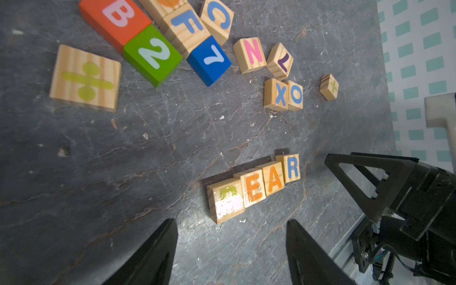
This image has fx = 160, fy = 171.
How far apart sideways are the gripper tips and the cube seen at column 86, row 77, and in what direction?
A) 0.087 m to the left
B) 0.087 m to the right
A
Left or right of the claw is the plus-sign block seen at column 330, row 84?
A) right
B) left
A
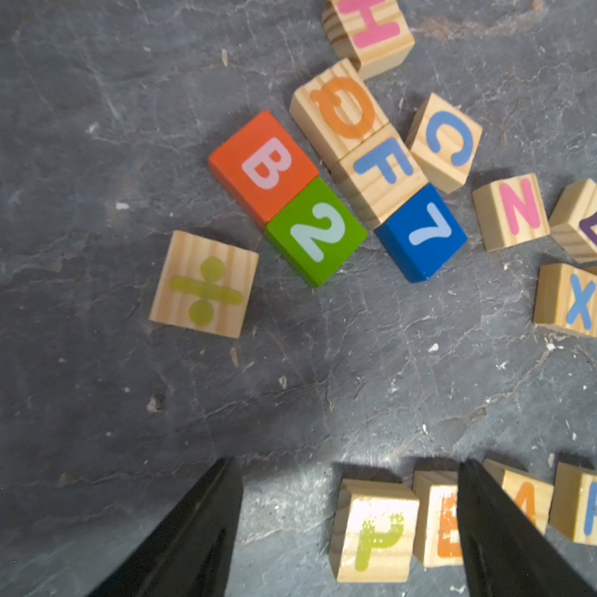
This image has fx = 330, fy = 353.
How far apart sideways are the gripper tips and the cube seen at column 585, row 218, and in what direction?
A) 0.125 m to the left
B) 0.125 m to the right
B
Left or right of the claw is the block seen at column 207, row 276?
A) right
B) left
B
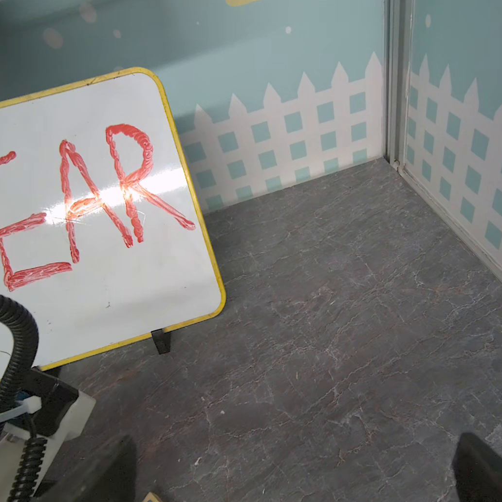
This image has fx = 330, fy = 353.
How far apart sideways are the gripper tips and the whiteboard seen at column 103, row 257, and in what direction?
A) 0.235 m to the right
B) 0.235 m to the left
B
